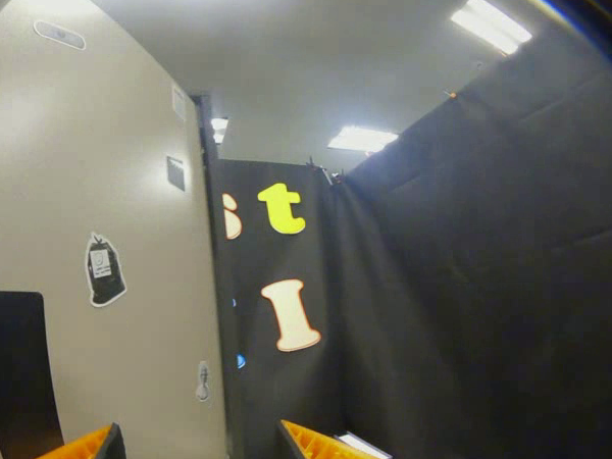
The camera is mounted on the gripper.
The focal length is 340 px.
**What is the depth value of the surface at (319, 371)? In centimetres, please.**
99 centimetres

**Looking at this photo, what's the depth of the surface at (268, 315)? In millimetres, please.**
1063 millimetres

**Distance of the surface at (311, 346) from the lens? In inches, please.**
41 inches

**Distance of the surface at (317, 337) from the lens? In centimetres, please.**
108 centimetres

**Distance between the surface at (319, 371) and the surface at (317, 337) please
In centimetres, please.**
14 centimetres

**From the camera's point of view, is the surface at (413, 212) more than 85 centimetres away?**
yes

